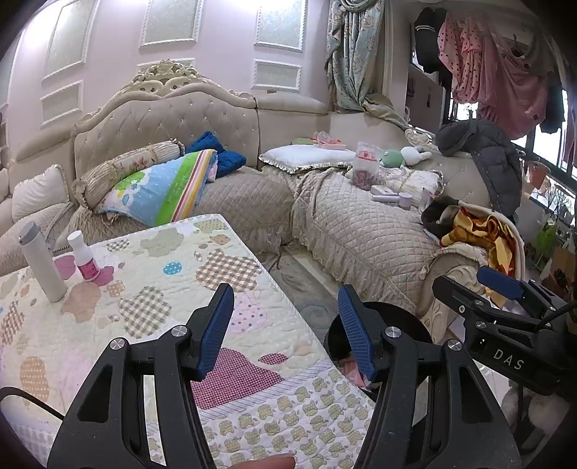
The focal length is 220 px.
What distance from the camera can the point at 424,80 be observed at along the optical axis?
6.756ft

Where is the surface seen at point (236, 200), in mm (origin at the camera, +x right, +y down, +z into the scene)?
(-249, -182, 1110)

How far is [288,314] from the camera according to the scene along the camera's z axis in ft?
1.15

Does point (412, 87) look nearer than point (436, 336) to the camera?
No

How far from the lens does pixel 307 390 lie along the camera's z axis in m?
0.23

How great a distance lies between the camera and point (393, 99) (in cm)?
147.0

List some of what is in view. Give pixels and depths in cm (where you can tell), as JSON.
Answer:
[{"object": "tall grey-capped white cylinder bottle", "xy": [42, 262]}, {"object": "pink label", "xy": [88, 270]}, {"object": "counter", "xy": [152, 289], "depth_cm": 35.7}]

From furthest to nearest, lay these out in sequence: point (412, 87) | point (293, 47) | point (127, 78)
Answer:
point (412, 87) > point (293, 47) > point (127, 78)

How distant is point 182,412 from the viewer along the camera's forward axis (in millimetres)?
43

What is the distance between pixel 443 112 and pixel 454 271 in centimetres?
285.8

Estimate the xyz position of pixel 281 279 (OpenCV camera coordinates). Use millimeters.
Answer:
(-21, 224, 1126)

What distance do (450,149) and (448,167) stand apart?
12.5 cm

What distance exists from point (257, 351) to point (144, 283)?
0.26 m

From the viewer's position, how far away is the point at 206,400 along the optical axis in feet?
0.68

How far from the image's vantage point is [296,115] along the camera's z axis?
5.737 feet

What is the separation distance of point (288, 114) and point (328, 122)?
430 mm

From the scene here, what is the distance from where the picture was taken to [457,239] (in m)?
0.58

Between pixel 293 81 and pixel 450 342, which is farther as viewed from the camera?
pixel 293 81
